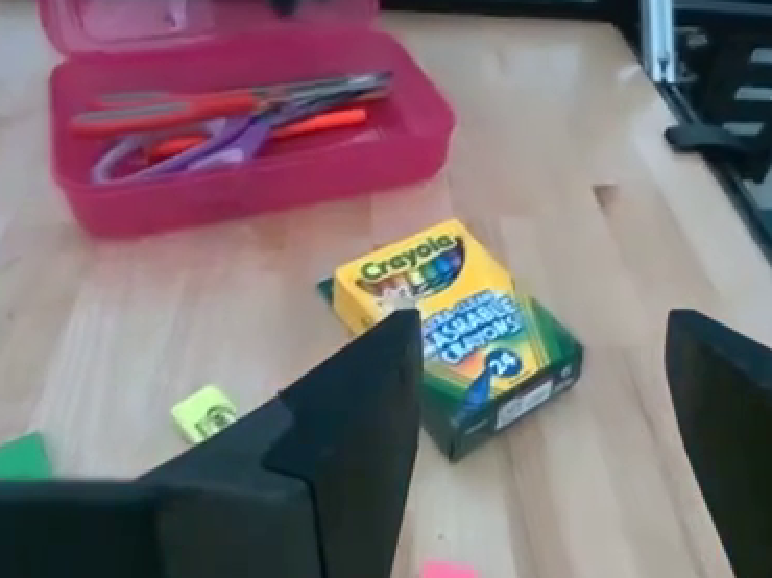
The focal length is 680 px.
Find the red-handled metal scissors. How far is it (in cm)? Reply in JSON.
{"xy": [140, 111], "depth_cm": 38.3}
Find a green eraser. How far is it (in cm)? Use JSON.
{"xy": [15, 460], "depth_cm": 25.1}
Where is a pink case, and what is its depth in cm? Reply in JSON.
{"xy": [159, 21], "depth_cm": 44.6}
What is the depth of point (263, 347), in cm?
31.0
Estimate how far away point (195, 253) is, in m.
0.35
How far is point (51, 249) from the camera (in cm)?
33.8
